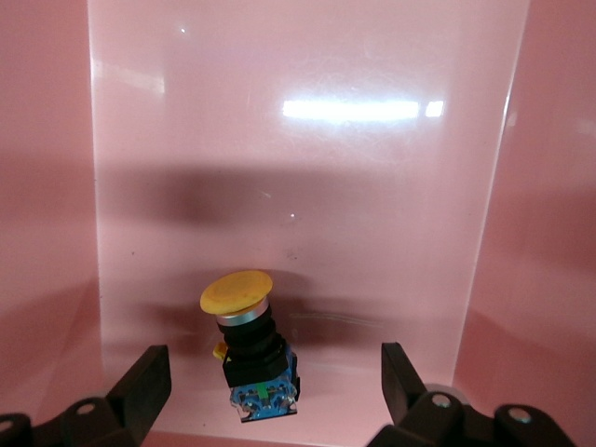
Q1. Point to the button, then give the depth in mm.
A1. (250,347), 191 mm

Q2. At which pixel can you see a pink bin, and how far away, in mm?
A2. (47,186), 170 mm

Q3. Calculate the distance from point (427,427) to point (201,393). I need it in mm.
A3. 175 mm

